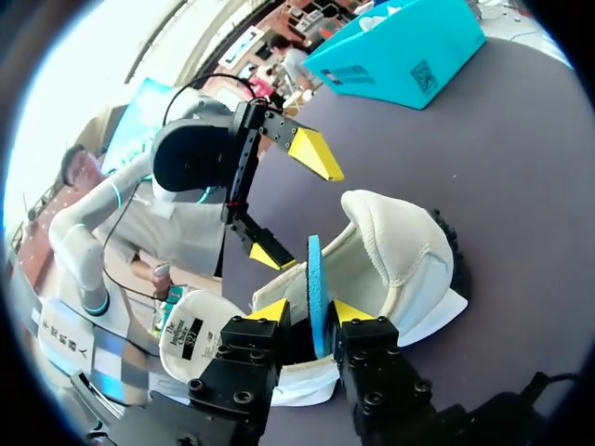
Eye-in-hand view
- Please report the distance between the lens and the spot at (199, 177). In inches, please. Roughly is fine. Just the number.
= 6
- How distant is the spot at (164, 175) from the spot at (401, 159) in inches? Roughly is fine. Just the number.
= 10
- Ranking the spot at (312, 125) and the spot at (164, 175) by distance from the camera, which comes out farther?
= spot at (312, 125)
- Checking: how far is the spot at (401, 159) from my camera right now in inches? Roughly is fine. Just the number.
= 9
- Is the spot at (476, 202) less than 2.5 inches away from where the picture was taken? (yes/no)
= No
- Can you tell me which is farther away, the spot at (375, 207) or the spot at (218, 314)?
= spot at (218, 314)
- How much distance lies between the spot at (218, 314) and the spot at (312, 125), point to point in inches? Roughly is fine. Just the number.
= 20
